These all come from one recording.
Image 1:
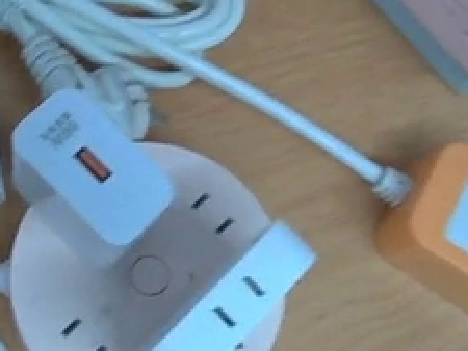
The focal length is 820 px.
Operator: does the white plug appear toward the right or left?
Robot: Left.
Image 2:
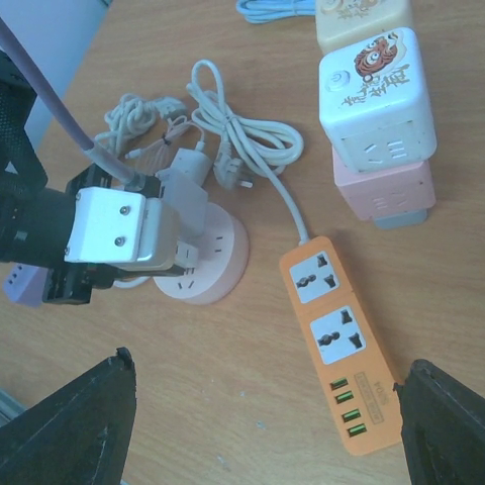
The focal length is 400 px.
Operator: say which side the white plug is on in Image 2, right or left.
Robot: Right.
